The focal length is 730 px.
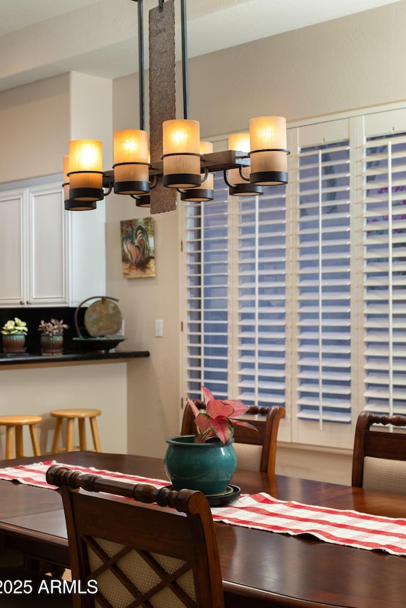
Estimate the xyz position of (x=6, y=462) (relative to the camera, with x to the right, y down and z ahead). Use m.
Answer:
(-0.76, 0.62, 2.84)

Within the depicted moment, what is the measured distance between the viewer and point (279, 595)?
1.41m

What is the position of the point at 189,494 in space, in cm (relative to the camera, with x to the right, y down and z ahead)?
(-2, 32, 125)

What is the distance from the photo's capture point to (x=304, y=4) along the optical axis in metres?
3.73

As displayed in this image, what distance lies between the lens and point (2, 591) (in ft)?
6.97

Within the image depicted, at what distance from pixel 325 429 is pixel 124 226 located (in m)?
2.04

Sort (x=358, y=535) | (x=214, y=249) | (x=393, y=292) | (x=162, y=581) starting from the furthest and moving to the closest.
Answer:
(x=214, y=249) → (x=393, y=292) → (x=358, y=535) → (x=162, y=581)

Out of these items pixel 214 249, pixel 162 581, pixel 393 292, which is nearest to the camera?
pixel 162 581

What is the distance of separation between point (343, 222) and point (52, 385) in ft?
6.80

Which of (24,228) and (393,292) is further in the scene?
(24,228)

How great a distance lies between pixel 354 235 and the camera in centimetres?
383

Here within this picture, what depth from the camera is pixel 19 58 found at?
196 inches

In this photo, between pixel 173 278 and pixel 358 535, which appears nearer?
pixel 358 535

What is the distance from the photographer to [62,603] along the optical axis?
2.06m

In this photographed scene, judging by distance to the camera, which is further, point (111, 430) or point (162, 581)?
point (111, 430)

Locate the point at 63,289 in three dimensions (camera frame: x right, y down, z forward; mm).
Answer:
(-962, -100, 5057)

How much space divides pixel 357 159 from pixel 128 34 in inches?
61.0

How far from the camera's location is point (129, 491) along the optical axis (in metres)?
1.34

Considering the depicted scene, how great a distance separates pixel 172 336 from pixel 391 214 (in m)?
1.73

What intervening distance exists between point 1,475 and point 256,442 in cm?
93

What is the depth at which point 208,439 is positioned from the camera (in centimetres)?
219

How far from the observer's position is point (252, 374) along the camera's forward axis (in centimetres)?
425

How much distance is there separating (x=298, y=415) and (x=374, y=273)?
2.91ft
